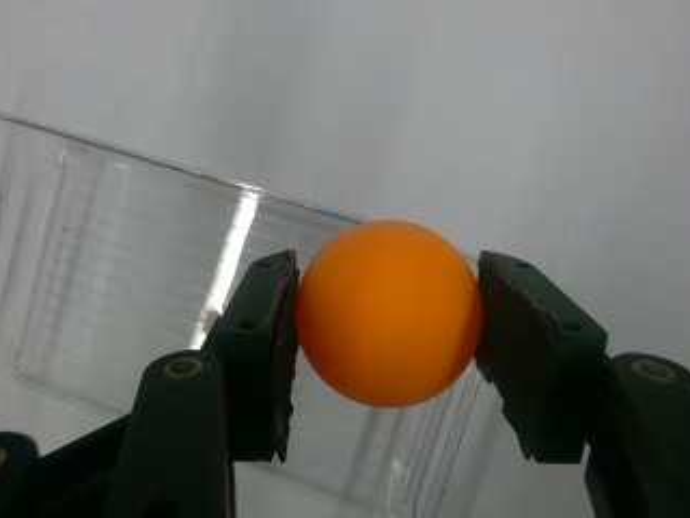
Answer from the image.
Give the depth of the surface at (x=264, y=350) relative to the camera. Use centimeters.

6.7cm

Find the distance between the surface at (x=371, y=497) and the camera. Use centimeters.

26.5cm

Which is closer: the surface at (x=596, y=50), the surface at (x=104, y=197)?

the surface at (x=596, y=50)

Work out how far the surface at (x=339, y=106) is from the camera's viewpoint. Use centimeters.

26.0cm

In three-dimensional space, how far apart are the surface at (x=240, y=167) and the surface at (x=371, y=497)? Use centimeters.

20.3cm

